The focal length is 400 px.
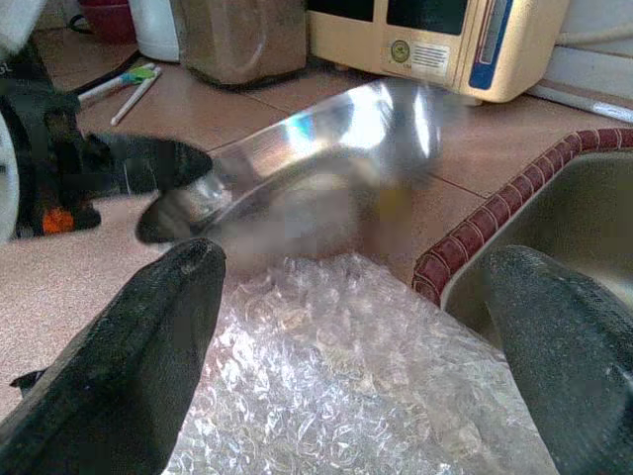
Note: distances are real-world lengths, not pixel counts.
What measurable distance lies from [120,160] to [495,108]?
1.070ft

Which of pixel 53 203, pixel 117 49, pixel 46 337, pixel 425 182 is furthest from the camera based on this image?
pixel 117 49

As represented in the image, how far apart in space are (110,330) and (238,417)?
65mm

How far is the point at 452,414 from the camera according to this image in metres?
0.10

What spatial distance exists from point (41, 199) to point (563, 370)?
16.7cm

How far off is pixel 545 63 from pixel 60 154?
38.6 centimetres

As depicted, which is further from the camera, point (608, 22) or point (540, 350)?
point (608, 22)

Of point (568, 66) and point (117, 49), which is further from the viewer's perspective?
point (117, 49)

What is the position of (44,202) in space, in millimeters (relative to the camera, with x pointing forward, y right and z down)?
(145, -101, -10)

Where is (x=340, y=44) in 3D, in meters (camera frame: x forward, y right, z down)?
(0.389, 0.024, -0.182)

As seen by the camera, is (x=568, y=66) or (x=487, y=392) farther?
(x=568, y=66)

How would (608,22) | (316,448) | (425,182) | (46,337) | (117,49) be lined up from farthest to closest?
(117,49)
(608,22)
(425,182)
(46,337)
(316,448)

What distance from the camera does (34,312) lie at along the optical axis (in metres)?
0.18

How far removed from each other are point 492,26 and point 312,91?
16.9 centimetres

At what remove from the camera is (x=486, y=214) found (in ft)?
0.79

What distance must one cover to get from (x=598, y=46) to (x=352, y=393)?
44.1 cm

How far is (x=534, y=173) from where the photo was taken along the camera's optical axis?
0.28 meters

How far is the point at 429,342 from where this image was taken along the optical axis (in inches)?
4.61

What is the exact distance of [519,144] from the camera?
1.014 ft

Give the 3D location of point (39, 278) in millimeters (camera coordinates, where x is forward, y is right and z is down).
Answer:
(199, -141, 25)

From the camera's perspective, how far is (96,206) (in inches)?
9.71

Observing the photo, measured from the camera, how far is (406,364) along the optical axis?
114mm

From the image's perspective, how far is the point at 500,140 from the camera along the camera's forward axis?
0.31m
